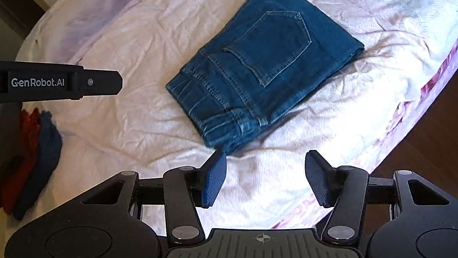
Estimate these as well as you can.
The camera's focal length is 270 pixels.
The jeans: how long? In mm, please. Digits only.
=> 314
